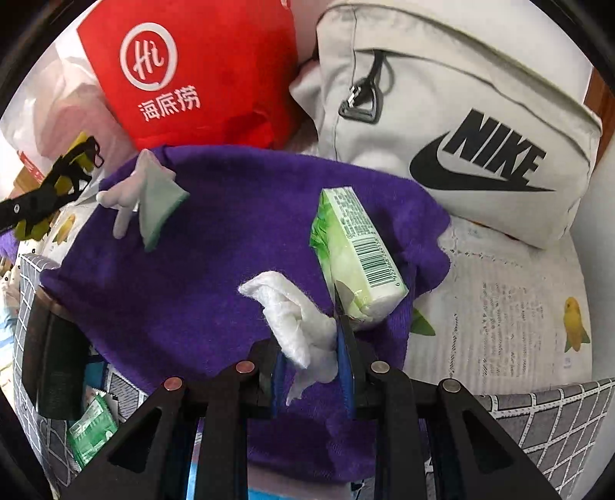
Question: How far is point (185, 182) from where the picture was taken?
Options: 3.2 inches | 8.8 inches | 5.3 inches | 14.5 inches
Answer: 8.8 inches

Question: farther from camera: point (421, 320) or point (306, 83)?
Options: point (306, 83) | point (421, 320)
Answer: point (306, 83)

Question: Do you think point (230, 386) or point (217, 87) is closer to the camera?
Options: point (217, 87) | point (230, 386)
Answer: point (230, 386)

